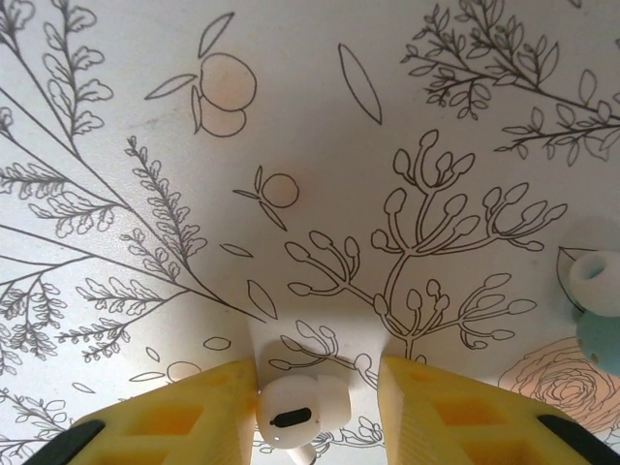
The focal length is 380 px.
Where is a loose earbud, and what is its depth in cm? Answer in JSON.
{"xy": [294, 412], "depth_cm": 8.4}
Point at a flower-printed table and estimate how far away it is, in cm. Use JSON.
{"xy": [145, 116], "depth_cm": 6.4}
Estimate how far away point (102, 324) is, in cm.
8.6
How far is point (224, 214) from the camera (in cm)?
7.3
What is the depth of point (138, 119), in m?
0.064
